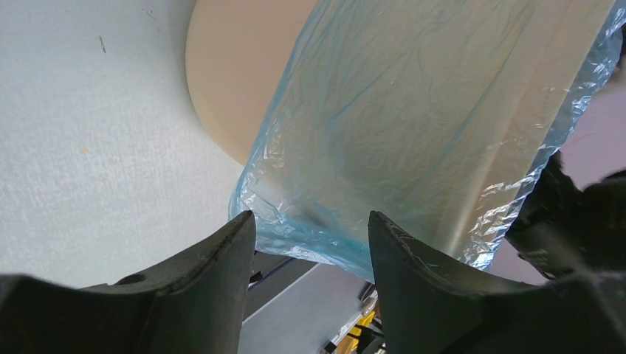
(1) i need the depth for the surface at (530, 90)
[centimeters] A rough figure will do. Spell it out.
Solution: eleven centimetres
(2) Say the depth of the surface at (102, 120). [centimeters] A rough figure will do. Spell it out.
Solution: twenty-three centimetres
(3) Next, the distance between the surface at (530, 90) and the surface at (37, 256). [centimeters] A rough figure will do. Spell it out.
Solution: thirty-one centimetres
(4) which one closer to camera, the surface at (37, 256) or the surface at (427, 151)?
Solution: the surface at (427, 151)
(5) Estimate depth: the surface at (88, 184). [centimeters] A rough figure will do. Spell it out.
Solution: twenty-three centimetres
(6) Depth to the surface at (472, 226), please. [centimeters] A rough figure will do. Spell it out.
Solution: twelve centimetres
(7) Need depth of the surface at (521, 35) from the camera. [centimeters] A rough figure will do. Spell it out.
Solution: ten centimetres
